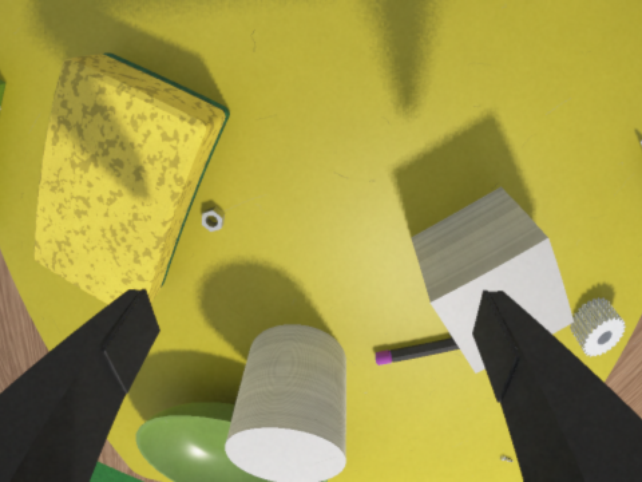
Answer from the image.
Operator: From the gear located at 594,324, how far is the pencil located at 416,351, in cm?
Robot: ~10.8 cm
Operator: What's the distance from my viewpoint to point 595,330, in cm?
Robot: ~17.3 cm
Operator: Work out how far the gear located at 594,324 is from the camera's viewpoint. Use cm.
Robot: ~17.5 cm
Operator: Is it the cylinder located at 290,407 or the cube located at 490,261 that's farther from the camera?
Robot: The cylinder
Operator: Which is the more faraway one, the bowl located at 191,443 or the pencil located at 416,351?
Robot: The bowl
Operator: I'd like to know how much farther the nut located at 210,222 is than the sponge located at 121,173 from where the camera is. Use cm.
Robot: ~4.4 cm
